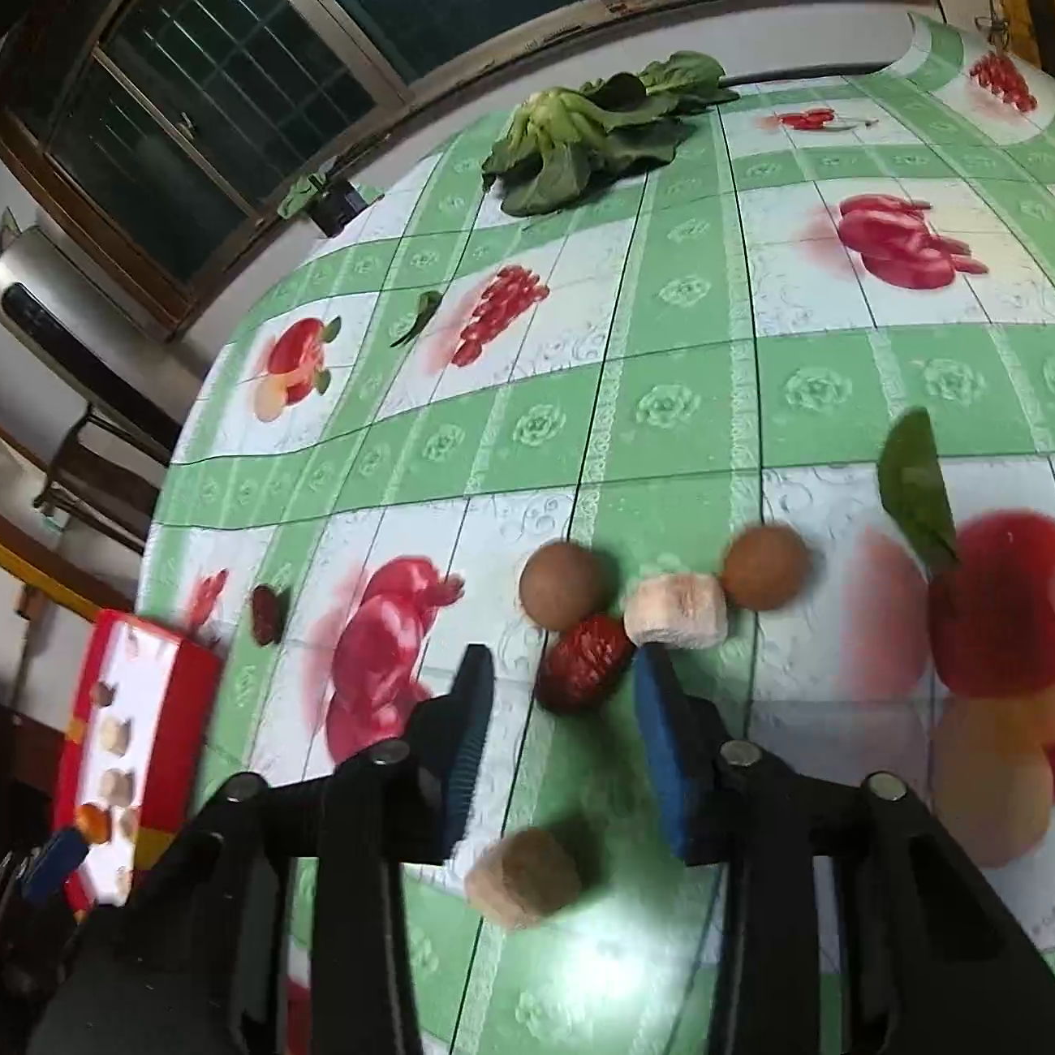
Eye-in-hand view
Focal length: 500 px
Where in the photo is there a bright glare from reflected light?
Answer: On the tablecloth, near the bottom centre
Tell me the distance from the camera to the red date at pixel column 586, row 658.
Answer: 121 mm
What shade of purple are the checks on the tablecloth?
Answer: They're green, not purple.
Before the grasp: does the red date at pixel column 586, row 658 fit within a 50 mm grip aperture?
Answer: Yes
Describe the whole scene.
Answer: A black gripper with blue inner pads reaches over a table covered in a green and white cloth printed with fruit and vegetables. Small round brown items, a wrinkled red date, pale chunks and loose leaves are scattered on it, with a leafy green vegetable towards the back. A red-sided box holding small items sits at the left, and there is a dark window and a chair in the background.
